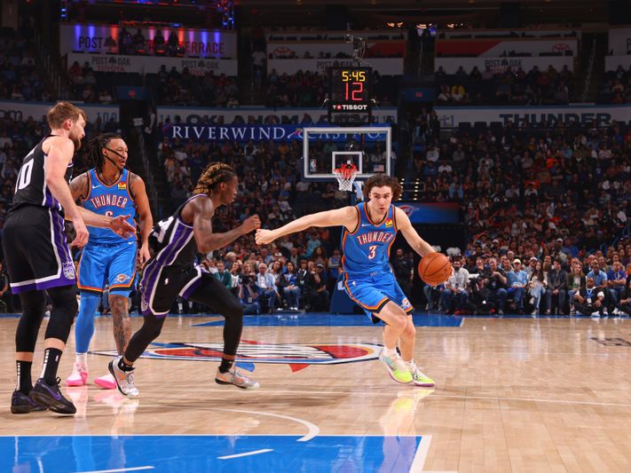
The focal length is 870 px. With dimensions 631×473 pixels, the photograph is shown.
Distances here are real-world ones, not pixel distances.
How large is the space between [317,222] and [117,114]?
2273 centimetres

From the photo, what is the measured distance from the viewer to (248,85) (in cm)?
3269

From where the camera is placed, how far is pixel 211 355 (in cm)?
1020

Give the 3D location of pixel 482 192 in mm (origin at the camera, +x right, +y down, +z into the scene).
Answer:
(4883, -1299, 25393)

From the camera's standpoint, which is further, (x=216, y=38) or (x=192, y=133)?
(x=216, y=38)

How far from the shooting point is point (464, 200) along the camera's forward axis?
83.1 feet

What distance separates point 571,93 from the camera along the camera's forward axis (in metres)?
30.7

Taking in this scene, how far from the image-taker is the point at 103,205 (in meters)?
7.73

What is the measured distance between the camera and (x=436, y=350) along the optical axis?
1093 cm

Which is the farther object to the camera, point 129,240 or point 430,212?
point 430,212

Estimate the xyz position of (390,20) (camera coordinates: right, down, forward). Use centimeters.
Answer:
(300, -866, 3490)

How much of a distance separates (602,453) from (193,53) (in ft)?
96.1

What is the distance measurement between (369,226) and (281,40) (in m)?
26.4

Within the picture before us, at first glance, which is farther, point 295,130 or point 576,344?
point 295,130

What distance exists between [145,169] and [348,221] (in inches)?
838

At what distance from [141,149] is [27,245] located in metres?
22.9

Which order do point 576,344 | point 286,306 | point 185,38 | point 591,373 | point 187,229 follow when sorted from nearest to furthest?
1. point 187,229
2. point 591,373
3. point 576,344
4. point 286,306
5. point 185,38

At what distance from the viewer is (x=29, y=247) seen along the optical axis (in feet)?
20.1

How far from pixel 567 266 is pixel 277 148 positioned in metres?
11.5

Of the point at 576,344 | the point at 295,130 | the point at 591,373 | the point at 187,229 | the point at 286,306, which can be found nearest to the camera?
the point at 187,229

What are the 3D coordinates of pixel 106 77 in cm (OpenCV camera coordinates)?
(-735, -557, 3061)

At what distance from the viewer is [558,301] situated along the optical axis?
18.8 m

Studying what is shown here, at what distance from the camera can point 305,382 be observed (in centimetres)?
790
